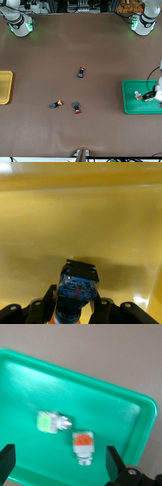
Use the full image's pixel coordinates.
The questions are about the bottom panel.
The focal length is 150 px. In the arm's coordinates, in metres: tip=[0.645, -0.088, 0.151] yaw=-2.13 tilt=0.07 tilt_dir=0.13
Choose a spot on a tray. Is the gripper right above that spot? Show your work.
Tray: pixel (5, 394)
Spot straight below the gripper: (68, 426)
Error right in the image: about -0.134 m
Error up in the image: about 0.063 m
Image right, in the arm's axes = (cos(yaw), sin(yaw)) = (cos(-2.13), sin(-2.13)) = (-0.531, -0.848)
Image up, in the arm's axes = (-sin(yaw), cos(yaw)) = (0.848, -0.531)
Move = error right * image right + error up * image up = -0.134 * (-0.531, -0.848) + 0.063 * (0.848, -0.531) = (0.125, 0.080) m
Target = tip + move = (0.645, -0.088) + (0.125, 0.080) = (0.770, -0.008) m
Distance to move = sqrt(0.125^2 + 0.080^2) = 0.148 m
Lined up (within 0.02 m)? 0.148 >= 0.02, so no
